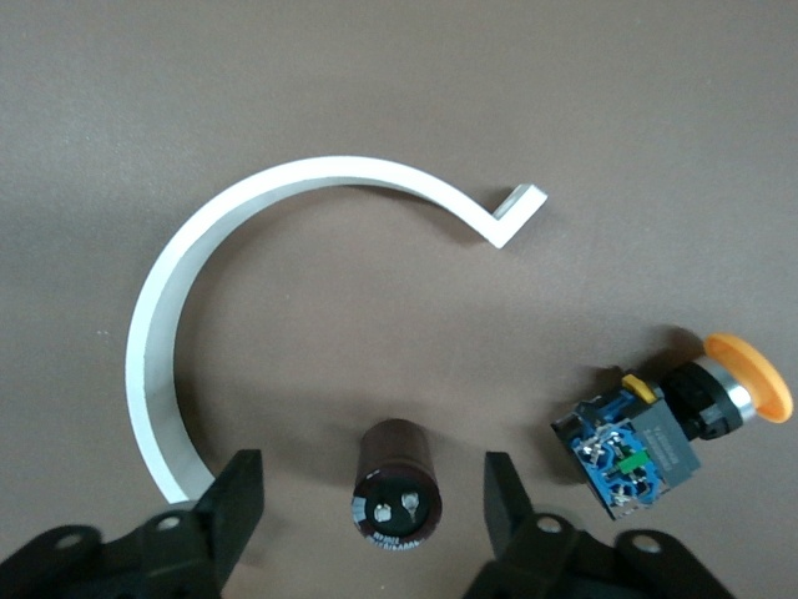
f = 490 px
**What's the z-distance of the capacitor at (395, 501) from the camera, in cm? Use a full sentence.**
The distance from the camera to the capacitor at (395, 501) is 15.0 cm.

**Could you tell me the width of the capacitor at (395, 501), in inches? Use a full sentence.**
For the capacitor at (395, 501), the width is 1.0 in.

